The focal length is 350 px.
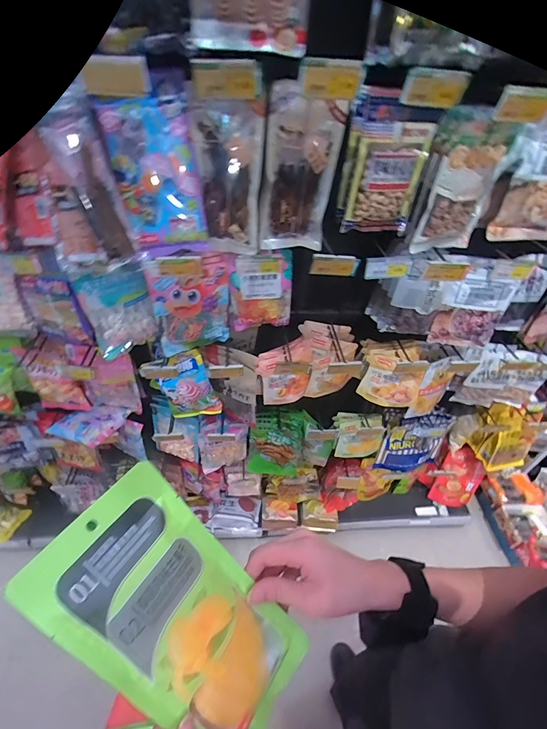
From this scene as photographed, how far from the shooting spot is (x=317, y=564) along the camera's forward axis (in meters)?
0.331

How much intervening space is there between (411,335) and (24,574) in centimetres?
90.9

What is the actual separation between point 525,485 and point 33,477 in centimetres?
211.8

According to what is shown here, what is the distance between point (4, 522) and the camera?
1380 millimetres

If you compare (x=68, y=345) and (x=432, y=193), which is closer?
(x=432, y=193)

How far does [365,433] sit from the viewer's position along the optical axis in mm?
1098

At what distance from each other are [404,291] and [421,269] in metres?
0.096

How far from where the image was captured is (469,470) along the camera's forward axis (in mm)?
1493

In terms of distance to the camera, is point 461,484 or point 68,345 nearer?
point 68,345

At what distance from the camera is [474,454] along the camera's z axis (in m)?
1.447

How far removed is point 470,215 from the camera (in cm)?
71.2

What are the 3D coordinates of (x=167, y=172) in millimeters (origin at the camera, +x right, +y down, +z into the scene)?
(-190, -342, 626)

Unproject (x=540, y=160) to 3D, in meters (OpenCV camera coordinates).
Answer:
(0.481, -0.368, 0.633)

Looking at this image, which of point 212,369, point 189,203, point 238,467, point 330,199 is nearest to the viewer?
point 189,203

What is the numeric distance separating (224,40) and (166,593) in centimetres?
68.6

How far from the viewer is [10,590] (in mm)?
237

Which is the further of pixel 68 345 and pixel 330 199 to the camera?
pixel 68 345

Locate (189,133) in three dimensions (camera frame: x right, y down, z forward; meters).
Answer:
(-0.150, -0.412, 0.626)

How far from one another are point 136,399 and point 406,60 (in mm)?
982

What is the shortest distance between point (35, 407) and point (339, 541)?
1272 mm

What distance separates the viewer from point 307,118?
0.616m

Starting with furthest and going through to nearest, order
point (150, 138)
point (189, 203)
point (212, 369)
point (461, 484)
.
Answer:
point (461, 484), point (212, 369), point (189, 203), point (150, 138)

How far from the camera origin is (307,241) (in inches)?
29.80
